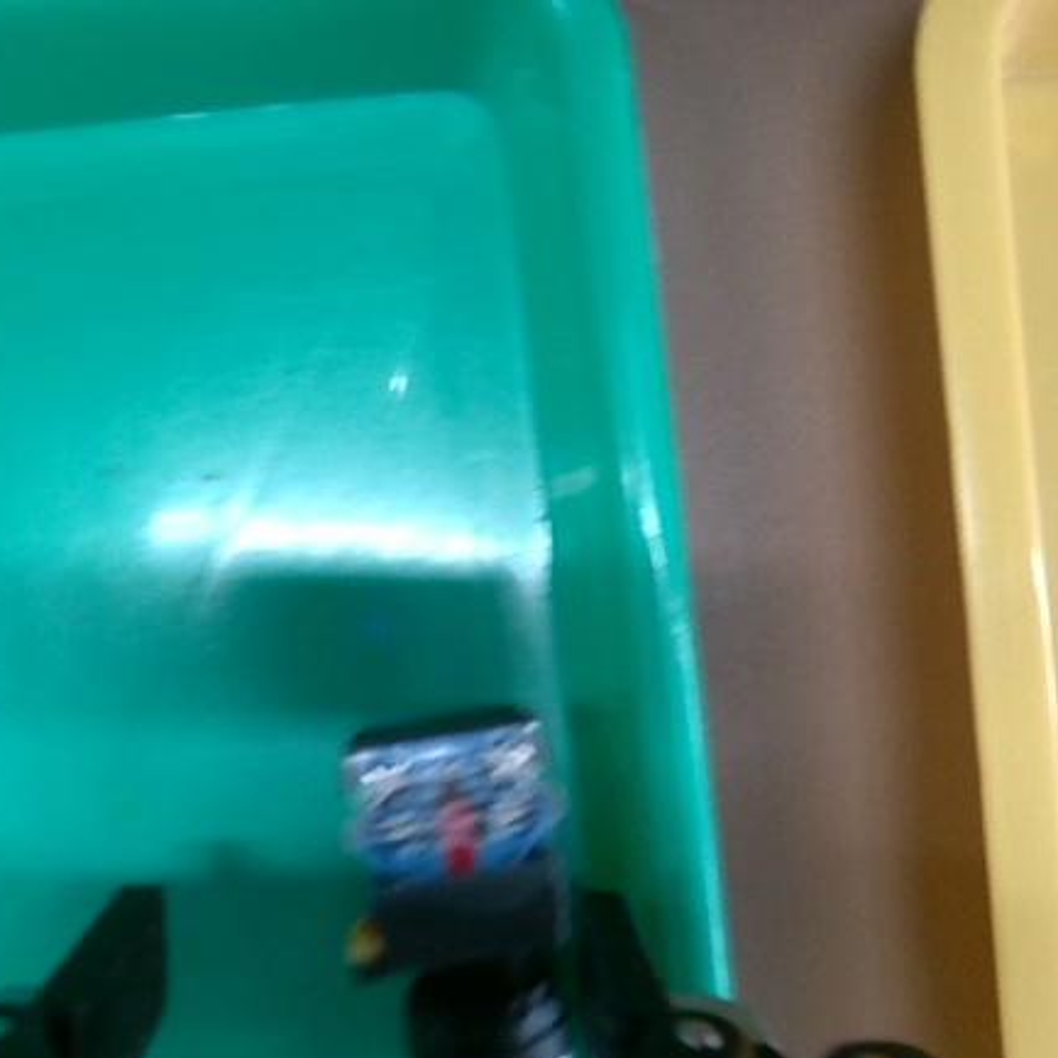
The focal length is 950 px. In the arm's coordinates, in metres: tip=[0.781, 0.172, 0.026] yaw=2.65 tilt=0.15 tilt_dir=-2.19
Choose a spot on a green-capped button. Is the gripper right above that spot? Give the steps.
Green-capped button: at (489, 1022)
Going straight down, the gripper lands at: (378, 934)
Offset right in the image ≈ 0.019 m
Offset up in the image ≈ -0.016 m
Image right, in the arm's axes = (cos(yaw), sin(yaw)) = (cos(2.65), sin(2.65)) = (-0.882, 0.472)
Image up, in the arm's axes = (-sin(yaw), cos(yaw)) = (-0.472, -0.882)
Move = offset right * image right + offset up * image up = 0.019 * (-0.882, 0.472) + (-0.016) * (-0.472, -0.882) = (-0.009, 0.023) m
Target = tip + move = (0.781, 0.172) + (-0.009, 0.023) = (0.772, 0.195) m
Distance to move = sqrt((-0.009)^2 + 0.023^2) = 0.025 m
Lined up (within 0.02 m)? 0.025 >= 0.02, so no
